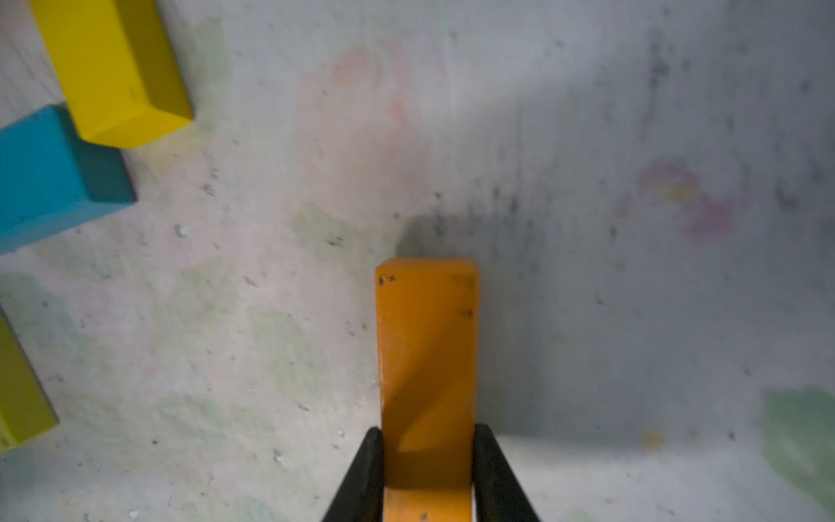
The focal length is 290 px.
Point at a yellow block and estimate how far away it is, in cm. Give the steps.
Location: (427, 290)
Opposite edges: (380, 390), (475, 390)
Span in the image = 475 - 380 = 95 px
Physical span ≈ 2.6 cm
Distance = focal length * physical span / span in the image = 290 * 2.6 / 95 = 7.9 cm
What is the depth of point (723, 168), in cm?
7.9
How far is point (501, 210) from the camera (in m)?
0.09
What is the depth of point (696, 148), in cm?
7.9
